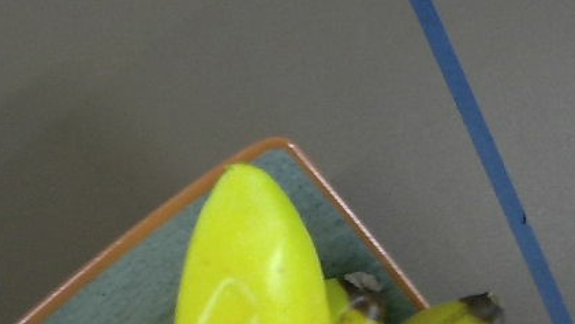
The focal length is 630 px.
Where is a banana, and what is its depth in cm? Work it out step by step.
Location: (250, 321)
Edge pixels: (180, 283), (323, 283)
Size in pixels = 323 − 180 = 143 px
Actual size ≈ 3.5 cm
Distance = focal length × actual size ÷ size in pixels = 630 × 3.5 ÷ 143 = 15.4 cm
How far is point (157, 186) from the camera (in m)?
0.254
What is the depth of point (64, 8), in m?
0.244
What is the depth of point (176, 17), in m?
0.255
